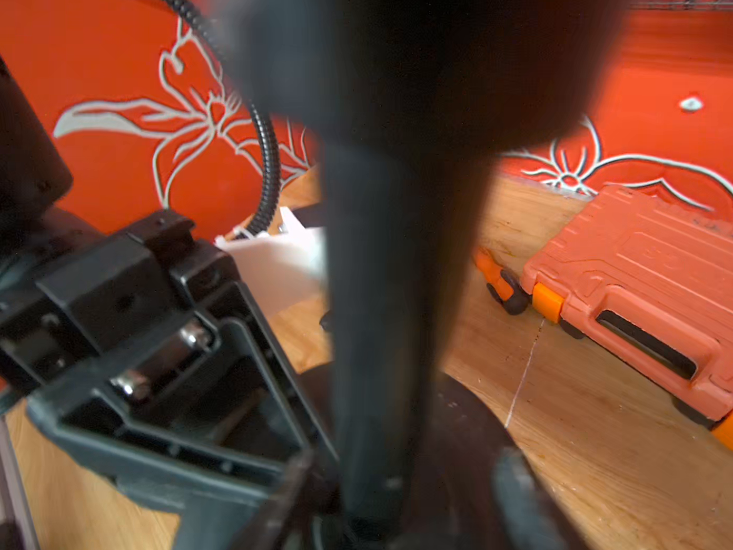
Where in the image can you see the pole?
(385, 315)

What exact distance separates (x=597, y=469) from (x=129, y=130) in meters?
0.730

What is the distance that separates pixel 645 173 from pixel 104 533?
0.753 m

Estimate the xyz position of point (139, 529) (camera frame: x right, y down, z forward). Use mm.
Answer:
(-227, 241, 395)

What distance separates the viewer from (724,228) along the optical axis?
336 millimetres

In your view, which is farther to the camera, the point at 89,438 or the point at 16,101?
the point at 16,101

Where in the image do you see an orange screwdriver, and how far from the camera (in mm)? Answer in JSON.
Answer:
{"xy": [499, 282], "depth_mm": 411}

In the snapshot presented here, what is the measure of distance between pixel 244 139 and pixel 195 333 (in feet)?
2.119

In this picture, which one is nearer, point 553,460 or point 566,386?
point 553,460

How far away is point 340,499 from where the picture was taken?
0.085 m

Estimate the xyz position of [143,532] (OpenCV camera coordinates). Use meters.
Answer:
(-0.221, 0.242, 0.392)

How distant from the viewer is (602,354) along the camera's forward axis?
35.6cm

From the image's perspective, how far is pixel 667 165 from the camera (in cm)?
41.7

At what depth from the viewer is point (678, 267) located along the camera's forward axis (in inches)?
12.91

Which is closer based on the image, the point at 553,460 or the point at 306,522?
the point at 306,522

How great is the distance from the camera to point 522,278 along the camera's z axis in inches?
15.53

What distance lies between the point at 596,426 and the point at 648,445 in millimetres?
43

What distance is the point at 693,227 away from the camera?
34.9cm

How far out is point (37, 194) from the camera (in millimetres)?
169
